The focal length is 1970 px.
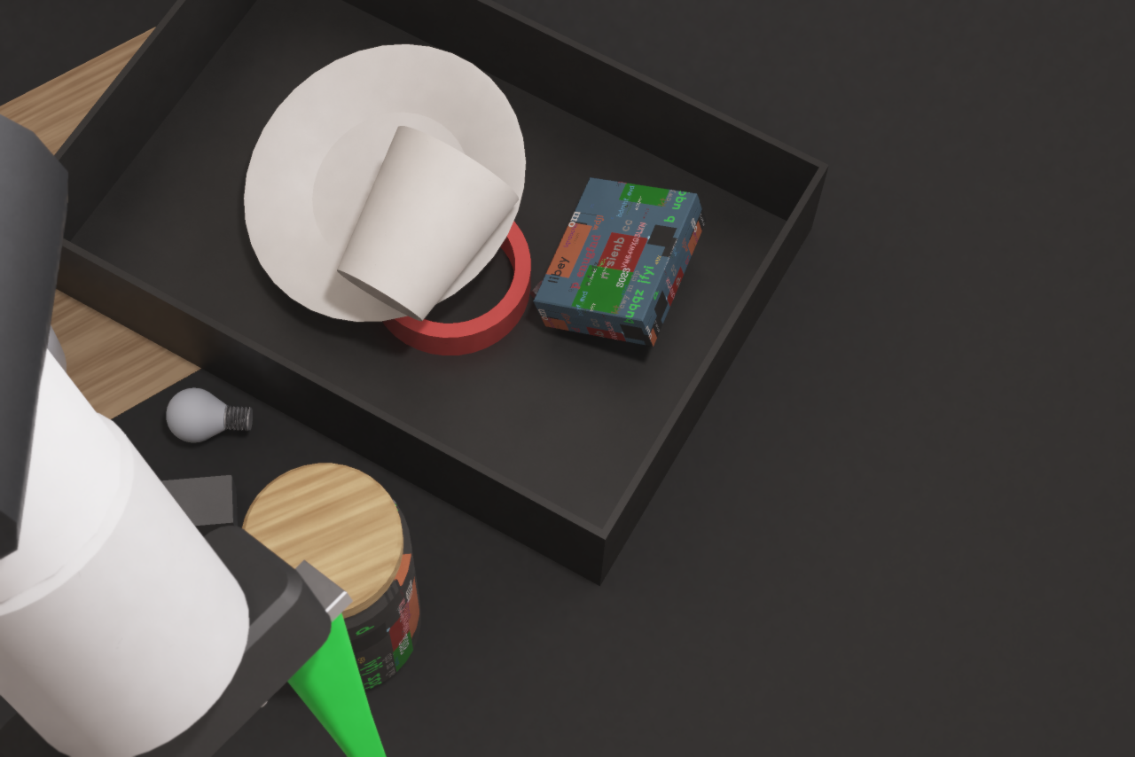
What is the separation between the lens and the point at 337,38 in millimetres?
1230

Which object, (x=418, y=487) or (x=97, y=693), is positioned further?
(x=418, y=487)

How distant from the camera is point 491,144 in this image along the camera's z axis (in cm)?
112.5

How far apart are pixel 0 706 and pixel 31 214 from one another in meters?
0.632

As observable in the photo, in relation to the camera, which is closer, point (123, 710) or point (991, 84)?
point (123, 710)

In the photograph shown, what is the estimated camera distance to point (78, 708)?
545 millimetres

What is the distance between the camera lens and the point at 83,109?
1208 millimetres

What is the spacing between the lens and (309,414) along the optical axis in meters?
1.103

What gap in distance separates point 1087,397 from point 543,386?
0.315m

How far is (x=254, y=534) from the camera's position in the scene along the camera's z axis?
95.3cm

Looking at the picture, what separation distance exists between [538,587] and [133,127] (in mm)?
368

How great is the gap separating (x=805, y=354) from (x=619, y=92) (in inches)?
7.43

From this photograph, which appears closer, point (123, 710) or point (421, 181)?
point (123, 710)

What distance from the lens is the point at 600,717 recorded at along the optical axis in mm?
1057

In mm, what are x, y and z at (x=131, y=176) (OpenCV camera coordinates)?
(-262, -121, 1186)

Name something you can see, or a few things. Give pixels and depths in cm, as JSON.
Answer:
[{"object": "plate", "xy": [345, 154], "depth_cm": 115.7}, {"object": "bulb", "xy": [204, 416], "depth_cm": 109.6}]

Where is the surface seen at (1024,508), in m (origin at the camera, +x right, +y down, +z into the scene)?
(0.258, 0.073, 1.113)

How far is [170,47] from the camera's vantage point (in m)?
1.165
